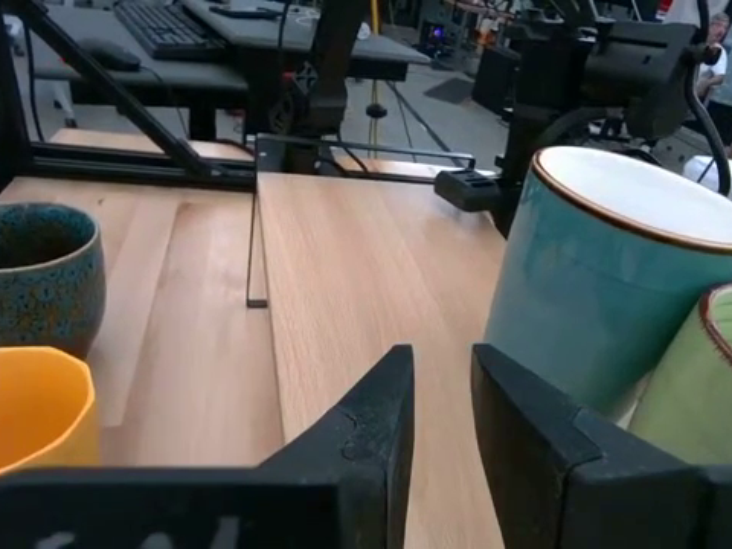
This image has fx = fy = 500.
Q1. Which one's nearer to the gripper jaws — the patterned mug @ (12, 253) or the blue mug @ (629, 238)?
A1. The blue mug

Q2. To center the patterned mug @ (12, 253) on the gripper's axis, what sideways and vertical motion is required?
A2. 314 mm to the left / 61 mm down

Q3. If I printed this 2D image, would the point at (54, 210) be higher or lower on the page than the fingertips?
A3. Higher

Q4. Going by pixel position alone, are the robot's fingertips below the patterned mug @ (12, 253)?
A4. Yes

